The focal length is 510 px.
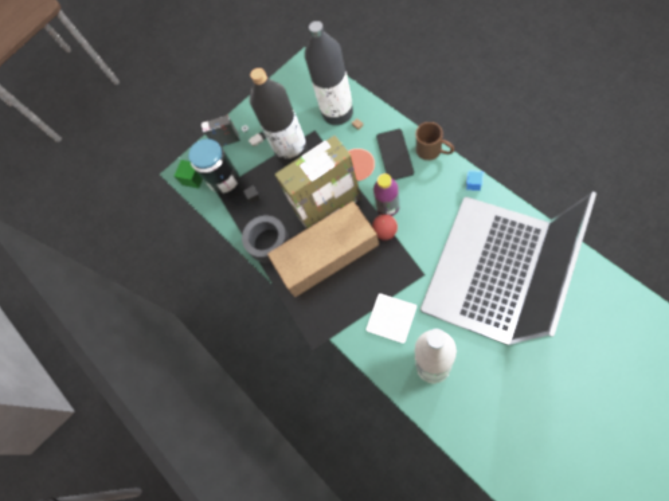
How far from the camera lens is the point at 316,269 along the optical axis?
117.0 centimetres

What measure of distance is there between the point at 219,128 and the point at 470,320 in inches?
31.65

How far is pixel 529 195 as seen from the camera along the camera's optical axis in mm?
1925

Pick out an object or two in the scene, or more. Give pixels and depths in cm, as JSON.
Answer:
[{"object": "box", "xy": [324, 249], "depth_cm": 118.5}, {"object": "laptop", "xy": [507, 270], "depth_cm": 115.4}, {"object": "bottle", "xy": [328, 75], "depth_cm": 120.3}, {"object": "tile", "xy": [391, 319], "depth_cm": 116.4}]

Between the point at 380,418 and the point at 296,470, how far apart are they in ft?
1.180

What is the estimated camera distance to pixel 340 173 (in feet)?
3.741

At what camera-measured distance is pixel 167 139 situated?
2.300m

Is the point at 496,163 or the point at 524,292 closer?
the point at 524,292

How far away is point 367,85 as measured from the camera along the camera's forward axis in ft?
7.330

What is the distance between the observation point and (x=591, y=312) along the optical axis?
43.42 inches

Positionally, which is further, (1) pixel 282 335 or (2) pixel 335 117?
(1) pixel 282 335

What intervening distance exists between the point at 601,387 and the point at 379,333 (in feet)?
1.567

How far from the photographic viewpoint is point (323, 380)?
180.2 centimetres

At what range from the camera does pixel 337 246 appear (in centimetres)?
118.2

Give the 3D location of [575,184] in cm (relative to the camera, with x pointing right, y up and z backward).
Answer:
(92.4, 25.2, -191.1)

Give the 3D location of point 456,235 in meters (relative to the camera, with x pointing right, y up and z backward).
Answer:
(0.291, 0.035, -1.205)

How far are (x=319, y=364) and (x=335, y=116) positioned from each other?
90.2cm

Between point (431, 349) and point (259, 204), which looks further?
point (259, 204)
